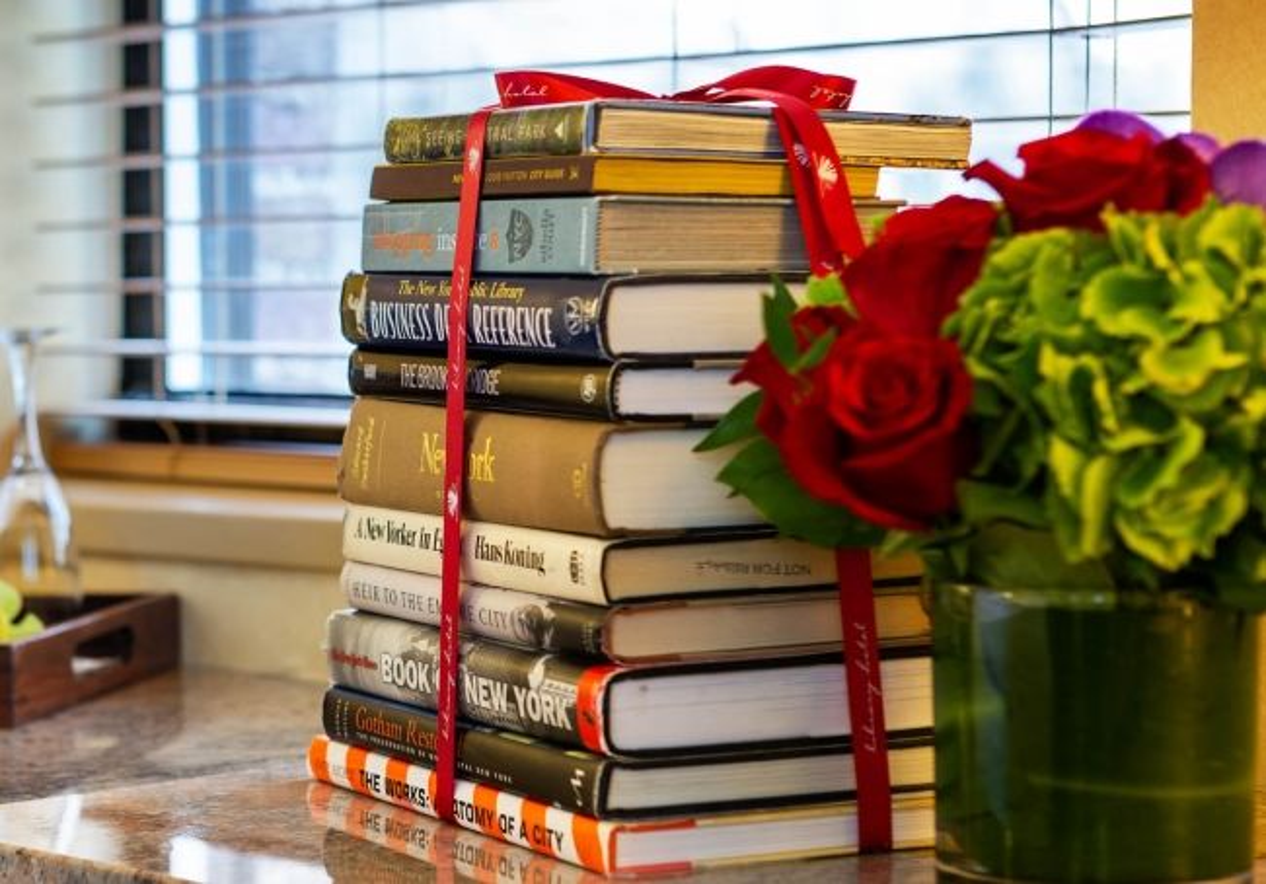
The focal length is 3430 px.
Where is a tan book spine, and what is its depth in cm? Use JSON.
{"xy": [493, 472], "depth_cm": 163.3}
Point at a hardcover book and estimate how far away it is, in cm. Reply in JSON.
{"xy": [618, 836], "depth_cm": 156.4}
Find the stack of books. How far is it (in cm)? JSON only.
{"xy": [602, 499], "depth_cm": 156.1}
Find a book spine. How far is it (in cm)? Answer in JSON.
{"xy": [464, 803], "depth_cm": 166.1}
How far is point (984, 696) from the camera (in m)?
1.482
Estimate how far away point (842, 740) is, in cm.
160.4
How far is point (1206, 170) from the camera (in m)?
1.444
